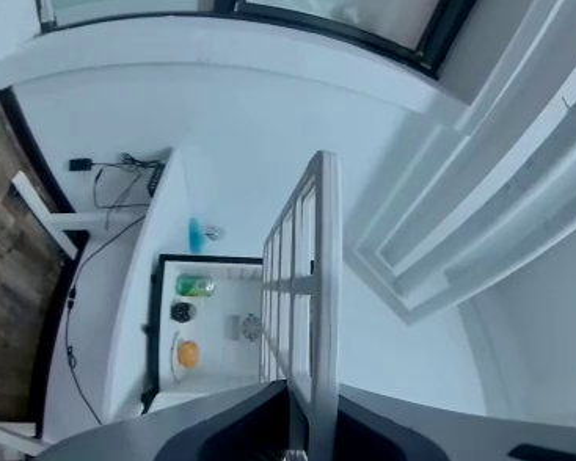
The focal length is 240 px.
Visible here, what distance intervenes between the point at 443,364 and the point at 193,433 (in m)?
1.68

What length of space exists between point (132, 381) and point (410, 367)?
1344 millimetres

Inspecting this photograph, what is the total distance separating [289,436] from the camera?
8.5 cm

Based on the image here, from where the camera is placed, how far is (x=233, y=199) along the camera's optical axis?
1.08 m

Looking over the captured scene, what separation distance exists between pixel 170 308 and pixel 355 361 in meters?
0.94

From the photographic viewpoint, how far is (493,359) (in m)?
1.26

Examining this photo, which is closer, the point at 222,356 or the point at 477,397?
the point at 222,356

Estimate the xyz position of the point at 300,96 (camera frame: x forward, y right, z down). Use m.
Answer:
(0.766, 0.040, -0.459)

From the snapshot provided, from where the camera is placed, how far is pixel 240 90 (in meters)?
0.73

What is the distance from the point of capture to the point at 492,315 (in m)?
1.47

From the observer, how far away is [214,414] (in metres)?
0.07

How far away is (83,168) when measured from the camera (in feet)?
2.60

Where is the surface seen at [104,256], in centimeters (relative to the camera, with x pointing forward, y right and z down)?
(103.6, -93.6, 10.7)

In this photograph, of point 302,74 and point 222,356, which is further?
point 222,356

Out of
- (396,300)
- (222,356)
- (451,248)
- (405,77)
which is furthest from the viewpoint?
(396,300)

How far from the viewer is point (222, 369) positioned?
27.93 inches

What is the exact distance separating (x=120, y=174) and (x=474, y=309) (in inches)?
95.37

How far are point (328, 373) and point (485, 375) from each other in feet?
6.59

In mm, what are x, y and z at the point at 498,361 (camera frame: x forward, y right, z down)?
(1272, 1642, 969)

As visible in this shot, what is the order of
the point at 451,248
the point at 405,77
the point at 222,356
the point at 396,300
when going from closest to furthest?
the point at 405,77 → the point at 222,356 → the point at 451,248 → the point at 396,300

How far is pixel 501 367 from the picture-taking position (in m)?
1.23

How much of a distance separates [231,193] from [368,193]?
0.68m

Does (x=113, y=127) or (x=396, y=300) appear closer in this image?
(x=113, y=127)
